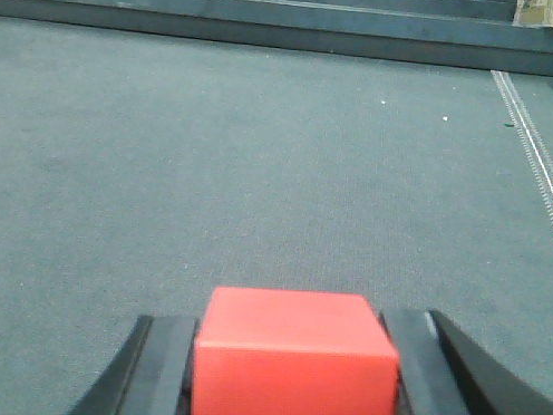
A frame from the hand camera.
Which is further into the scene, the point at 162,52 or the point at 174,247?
point at 162,52

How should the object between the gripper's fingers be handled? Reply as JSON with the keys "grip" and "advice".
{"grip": "opposite sides", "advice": "Hold it evenly by its two sides with moderate force, and keep it level when setting it down."}

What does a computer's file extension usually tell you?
It usually tells you what type of file it is, such as a picture or a text document.

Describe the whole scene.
A dark grey-green surface fills most of the view, with a dark raised edge along the top and a pale strip like a zip or seam on the right. At the bottom, a red block sits between the two dark fingers of a gripper. A few small white specks are scattered on the surface.

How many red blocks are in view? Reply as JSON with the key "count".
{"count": 1}

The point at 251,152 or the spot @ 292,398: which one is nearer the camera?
spot @ 292,398

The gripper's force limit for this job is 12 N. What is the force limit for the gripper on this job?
The gripper's force limit is 12 N.

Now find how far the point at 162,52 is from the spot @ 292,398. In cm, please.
91.6

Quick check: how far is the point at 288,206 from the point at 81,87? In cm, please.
40.9

